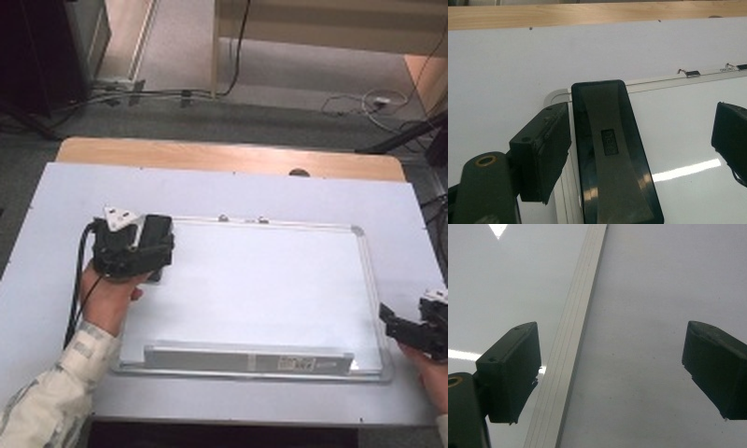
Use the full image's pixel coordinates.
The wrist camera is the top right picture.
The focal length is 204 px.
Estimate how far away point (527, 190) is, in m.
0.07
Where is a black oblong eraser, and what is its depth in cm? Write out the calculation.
Location: (610, 154)
Edges: (578, 157), (643, 151)
Apparent span = sqrt((643 - 578)^2 + (157 - 151)^2) = 65 px
Real span ≈ 4.7 cm
Distance = focal length * real span / apparent span = 204 * 4.7 / 65 = 14.8 cm
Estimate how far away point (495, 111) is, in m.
0.20
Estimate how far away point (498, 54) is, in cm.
24.2
